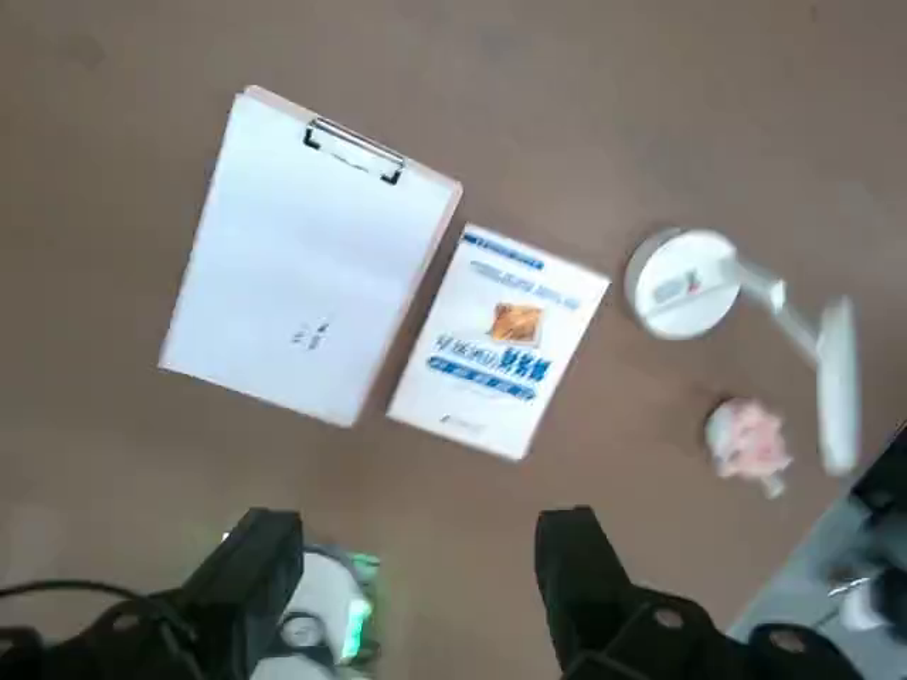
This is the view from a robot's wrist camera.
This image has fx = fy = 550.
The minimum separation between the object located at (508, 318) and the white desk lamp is 0.022 m.
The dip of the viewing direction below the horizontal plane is 67 degrees.
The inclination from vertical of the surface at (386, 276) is 89 degrees.
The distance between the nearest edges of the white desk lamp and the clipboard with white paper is 0.194 m.
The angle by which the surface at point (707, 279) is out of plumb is 86 degrees.
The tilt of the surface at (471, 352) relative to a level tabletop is 3 degrees.
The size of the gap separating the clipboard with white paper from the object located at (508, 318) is 0.018 m.
